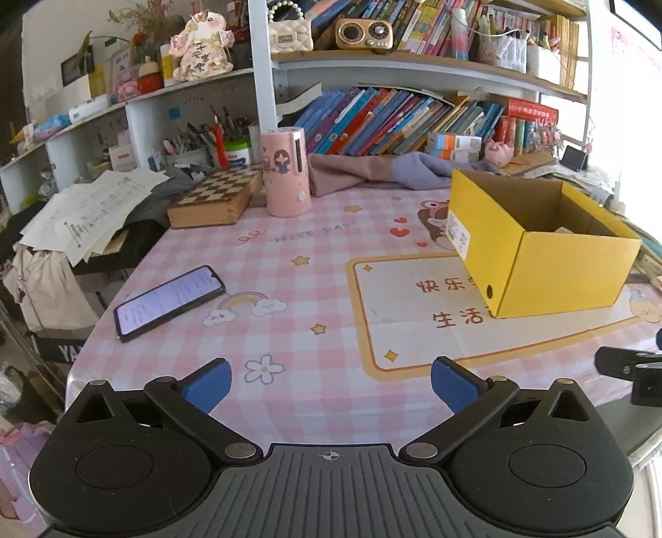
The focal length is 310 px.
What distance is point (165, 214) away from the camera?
1.915ft

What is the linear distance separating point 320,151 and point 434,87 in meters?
0.446

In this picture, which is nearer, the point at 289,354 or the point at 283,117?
the point at 289,354

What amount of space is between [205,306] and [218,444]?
351 millimetres

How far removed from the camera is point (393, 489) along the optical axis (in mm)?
48

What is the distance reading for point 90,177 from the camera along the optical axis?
32.89 inches

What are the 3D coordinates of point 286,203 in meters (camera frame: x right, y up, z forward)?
(-0.087, 0.155, 0.565)

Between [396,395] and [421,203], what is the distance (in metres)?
0.461

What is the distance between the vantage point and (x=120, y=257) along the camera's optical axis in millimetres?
510

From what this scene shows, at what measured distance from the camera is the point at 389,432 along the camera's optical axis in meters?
0.241

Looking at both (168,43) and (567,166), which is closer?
(168,43)

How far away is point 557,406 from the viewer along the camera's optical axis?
73 mm

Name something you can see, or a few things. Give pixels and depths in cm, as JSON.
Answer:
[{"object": "black phone", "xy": [170, 301], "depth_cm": 37.6}, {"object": "chessboard box", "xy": [215, 199], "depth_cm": 56.0}, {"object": "pink cylinder holder", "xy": [284, 171], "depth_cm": 52.6}]

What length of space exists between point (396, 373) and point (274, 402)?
4.75 inches

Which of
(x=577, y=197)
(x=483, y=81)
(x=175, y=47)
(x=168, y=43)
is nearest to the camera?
(x=577, y=197)

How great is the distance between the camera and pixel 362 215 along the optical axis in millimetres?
576

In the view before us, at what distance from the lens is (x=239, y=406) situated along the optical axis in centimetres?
26.5

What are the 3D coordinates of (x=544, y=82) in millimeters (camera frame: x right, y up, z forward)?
(587, 563, 561)
